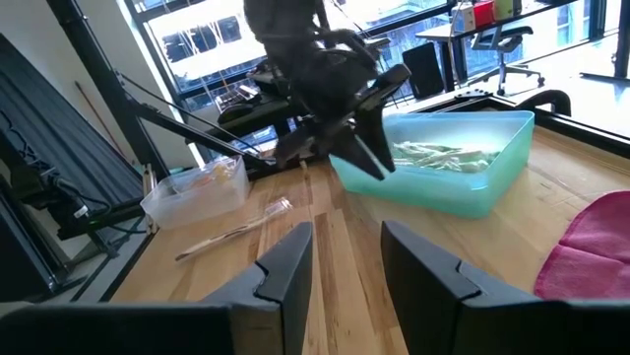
### What's the remaining forward stroke to the magenta cloth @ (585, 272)?
13.4 cm

### What's the remaining forward stroke to the teal bin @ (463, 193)?
24.7 cm

### Q: in the end effector's frame, how should the end effector translate to align with the magenta cloth?
21.9 cm to the right, 11.9 cm down

